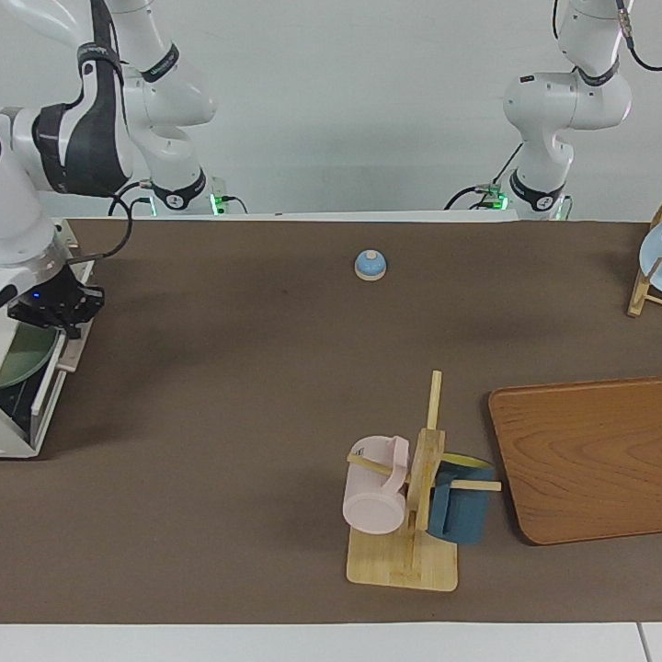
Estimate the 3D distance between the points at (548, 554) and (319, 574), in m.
0.341
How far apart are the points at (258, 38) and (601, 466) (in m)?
1.354
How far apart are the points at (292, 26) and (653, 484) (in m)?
1.374
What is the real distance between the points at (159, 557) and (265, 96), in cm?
132.6
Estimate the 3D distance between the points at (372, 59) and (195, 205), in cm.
69.7
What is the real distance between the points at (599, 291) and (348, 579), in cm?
74.0
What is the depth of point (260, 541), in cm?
84.7
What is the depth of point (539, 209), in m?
1.321
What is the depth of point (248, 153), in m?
1.835
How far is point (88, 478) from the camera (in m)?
0.899
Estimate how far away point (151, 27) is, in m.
0.988
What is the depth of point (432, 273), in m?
1.166
